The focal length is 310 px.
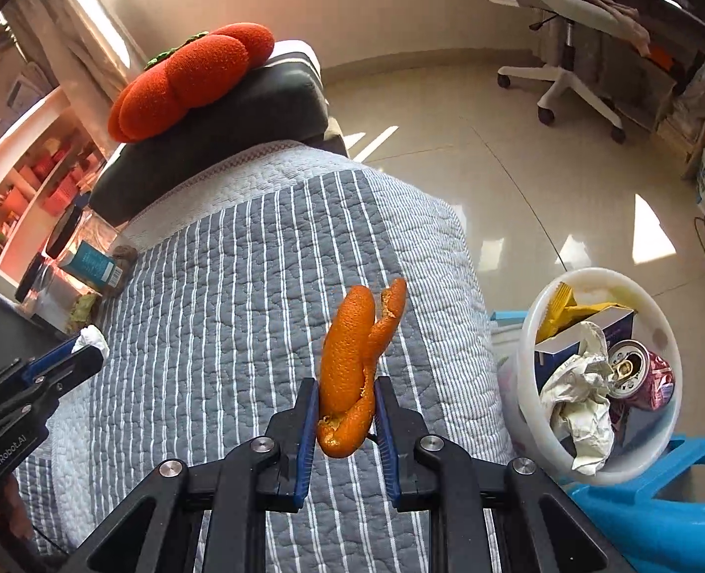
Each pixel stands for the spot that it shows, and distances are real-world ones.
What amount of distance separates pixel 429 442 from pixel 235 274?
0.33 m

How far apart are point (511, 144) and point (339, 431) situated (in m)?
0.97

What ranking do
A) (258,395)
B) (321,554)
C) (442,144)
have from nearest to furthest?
(321,554) < (258,395) < (442,144)

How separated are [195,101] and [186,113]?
49 millimetres

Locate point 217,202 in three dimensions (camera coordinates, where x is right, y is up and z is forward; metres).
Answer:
(-0.208, 0.134, 0.430)

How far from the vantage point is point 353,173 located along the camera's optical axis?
39.2cm

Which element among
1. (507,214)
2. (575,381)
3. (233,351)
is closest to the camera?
(575,381)

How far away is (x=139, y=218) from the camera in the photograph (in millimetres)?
499

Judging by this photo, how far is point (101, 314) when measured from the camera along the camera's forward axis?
398mm

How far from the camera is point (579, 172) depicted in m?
0.67

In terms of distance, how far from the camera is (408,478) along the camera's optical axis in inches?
2.61

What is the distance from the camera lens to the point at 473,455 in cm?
20.0

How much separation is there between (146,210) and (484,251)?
71.5cm

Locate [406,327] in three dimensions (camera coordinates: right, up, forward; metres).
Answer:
(0.049, -0.037, 0.271)

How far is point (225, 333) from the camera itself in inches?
12.50

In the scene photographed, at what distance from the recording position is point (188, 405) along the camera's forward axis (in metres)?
0.28

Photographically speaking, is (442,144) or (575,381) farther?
(442,144)

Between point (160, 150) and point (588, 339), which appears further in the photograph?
point (160, 150)

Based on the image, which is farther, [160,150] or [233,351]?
[160,150]

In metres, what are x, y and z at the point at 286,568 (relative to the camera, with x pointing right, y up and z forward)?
(-0.057, -0.245, 0.176)

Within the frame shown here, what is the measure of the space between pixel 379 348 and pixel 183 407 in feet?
0.90

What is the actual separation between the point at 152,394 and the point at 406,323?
1.019 ft

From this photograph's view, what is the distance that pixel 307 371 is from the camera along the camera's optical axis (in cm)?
27.3
